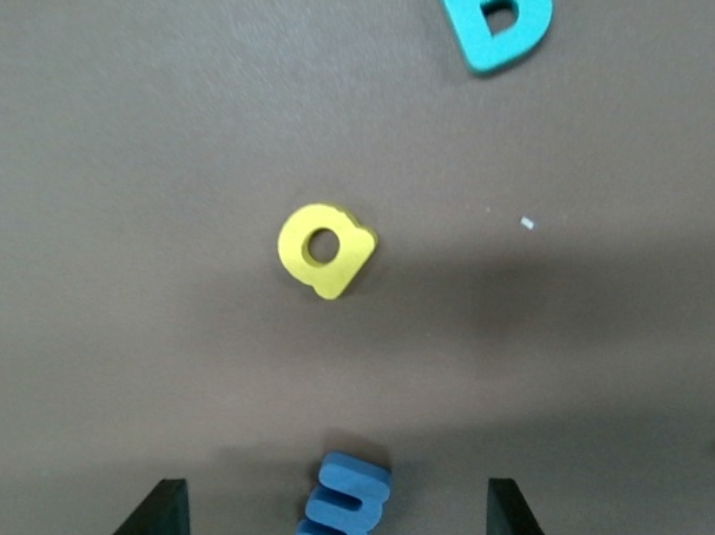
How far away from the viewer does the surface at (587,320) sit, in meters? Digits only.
0.161
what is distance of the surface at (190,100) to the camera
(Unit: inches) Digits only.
6.3
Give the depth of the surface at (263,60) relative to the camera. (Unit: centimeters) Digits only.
15.6
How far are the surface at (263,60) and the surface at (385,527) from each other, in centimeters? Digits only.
15.5
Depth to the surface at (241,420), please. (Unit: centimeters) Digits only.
17.7
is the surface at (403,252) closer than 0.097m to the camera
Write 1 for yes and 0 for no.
0
